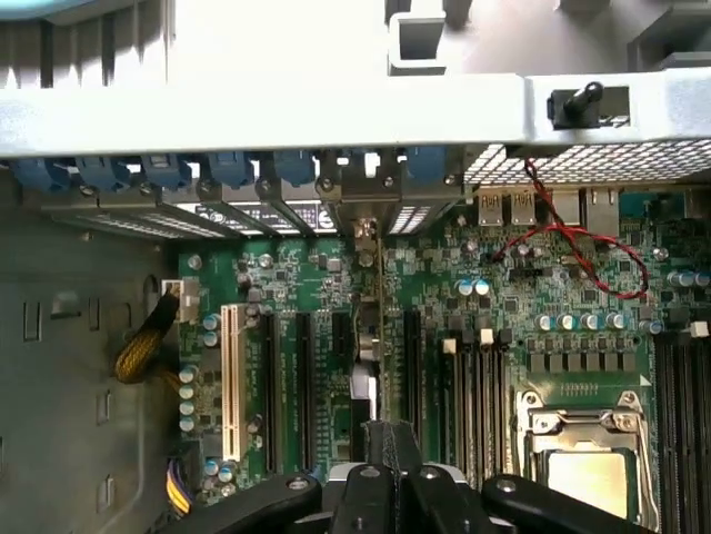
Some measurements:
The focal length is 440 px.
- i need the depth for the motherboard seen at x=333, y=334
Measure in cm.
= 24.9
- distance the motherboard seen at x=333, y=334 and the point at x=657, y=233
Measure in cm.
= 19.7
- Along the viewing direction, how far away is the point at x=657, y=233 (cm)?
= 25.2
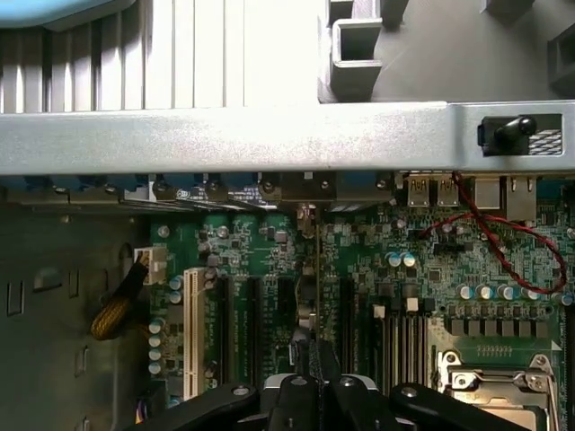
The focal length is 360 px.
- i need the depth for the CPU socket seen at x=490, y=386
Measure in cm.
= 22.3
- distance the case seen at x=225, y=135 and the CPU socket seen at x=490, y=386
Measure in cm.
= 23.5
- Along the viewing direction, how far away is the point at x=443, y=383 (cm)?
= 22.8
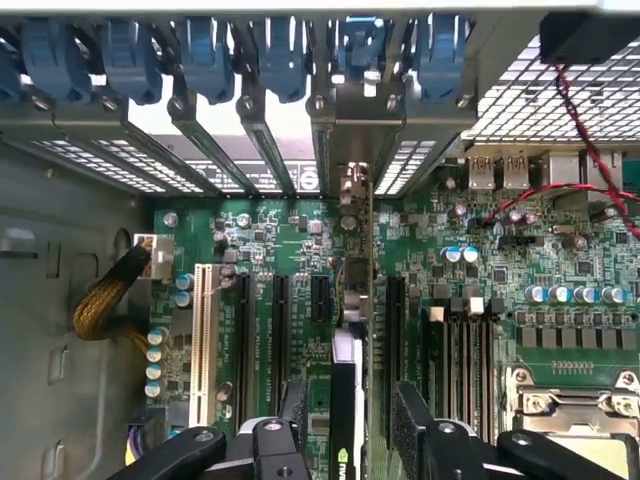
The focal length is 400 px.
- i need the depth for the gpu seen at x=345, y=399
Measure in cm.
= 14.0
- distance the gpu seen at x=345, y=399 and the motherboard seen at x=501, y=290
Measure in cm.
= 12.1
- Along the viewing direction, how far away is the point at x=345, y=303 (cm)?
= 15.7
